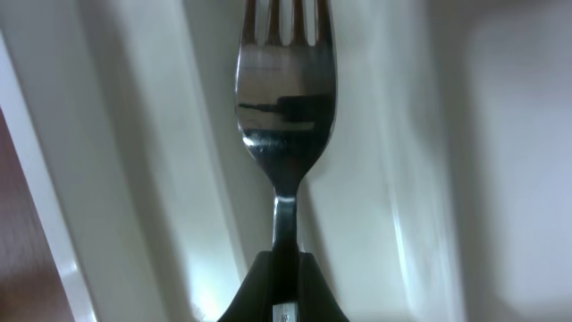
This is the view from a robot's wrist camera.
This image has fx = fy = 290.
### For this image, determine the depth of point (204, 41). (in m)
Around 0.183 m.

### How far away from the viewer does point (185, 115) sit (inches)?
I'd estimate 7.7 in.

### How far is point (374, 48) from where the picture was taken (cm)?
Its depth is about 16.5 cm.

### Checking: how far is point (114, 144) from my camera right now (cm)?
About 20.5 cm.

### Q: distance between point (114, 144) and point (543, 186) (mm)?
Straight line: 276 mm.

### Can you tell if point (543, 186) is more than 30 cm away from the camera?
no

